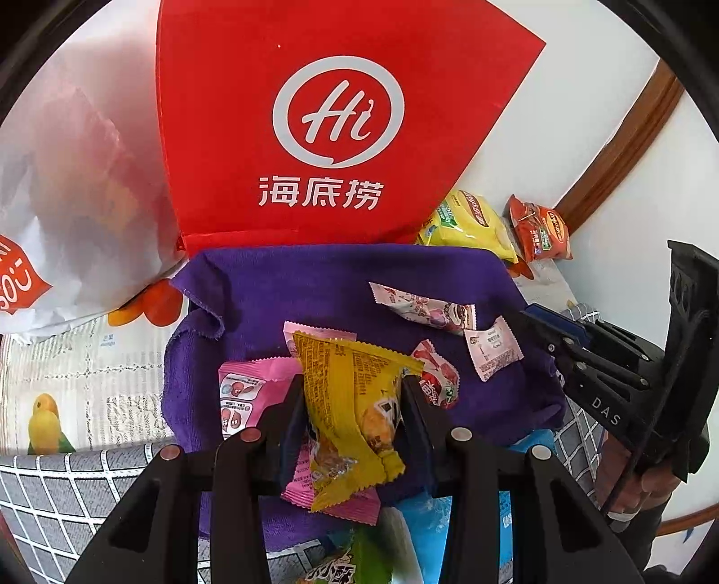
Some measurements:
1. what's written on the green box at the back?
The box at the back is red, not green, and it has a "Hi" logo with 海底捞 under it.
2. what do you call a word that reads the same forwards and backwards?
a palindrome
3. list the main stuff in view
snack packets, red box, cloth, plastic bag, grippers, a hand
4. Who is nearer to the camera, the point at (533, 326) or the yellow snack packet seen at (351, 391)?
yellow snack packet seen at (351, 391)
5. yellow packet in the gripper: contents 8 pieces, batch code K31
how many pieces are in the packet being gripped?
8 pieces
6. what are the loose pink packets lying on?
They're on a purple towel-like cloth.
